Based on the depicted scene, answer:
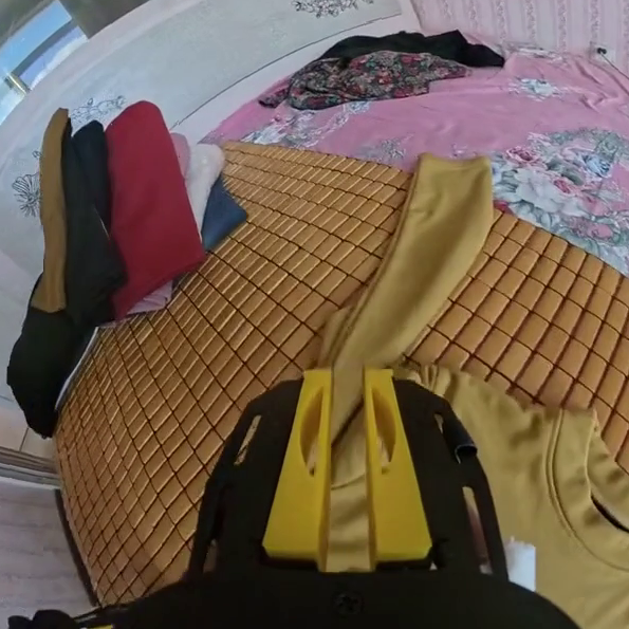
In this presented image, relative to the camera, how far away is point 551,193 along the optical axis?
32.2 cm

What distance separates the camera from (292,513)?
5.9cm

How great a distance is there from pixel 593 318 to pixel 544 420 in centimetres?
13.4

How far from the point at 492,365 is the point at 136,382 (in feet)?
1.593

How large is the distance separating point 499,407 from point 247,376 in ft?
0.887

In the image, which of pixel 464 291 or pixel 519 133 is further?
pixel 519 133

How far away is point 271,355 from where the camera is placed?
34.1cm

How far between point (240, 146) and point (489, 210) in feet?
2.173

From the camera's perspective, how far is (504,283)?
0.281 meters

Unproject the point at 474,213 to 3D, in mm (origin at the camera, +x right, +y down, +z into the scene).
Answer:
(186, -128, 314)

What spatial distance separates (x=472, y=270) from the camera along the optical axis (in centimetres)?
30.2

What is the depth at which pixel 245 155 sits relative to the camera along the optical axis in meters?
0.675

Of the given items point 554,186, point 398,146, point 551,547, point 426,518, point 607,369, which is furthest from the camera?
point 398,146

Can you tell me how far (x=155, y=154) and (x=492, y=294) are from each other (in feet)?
1.757

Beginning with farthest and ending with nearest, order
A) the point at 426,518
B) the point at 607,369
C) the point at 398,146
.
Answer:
the point at 398,146
the point at 607,369
the point at 426,518

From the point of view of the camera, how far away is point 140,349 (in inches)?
17.85

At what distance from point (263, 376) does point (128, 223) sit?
13.28 inches

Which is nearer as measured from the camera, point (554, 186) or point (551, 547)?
point (551, 547)

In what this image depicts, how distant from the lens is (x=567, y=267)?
0.854 ft

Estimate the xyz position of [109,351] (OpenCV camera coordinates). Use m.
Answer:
(-0.399, 0.055, 0.497)

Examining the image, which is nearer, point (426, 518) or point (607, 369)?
point (426, 518)

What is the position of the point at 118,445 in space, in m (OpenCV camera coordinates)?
(-0.309, 0.185, 0.371)

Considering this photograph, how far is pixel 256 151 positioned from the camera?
0.664m
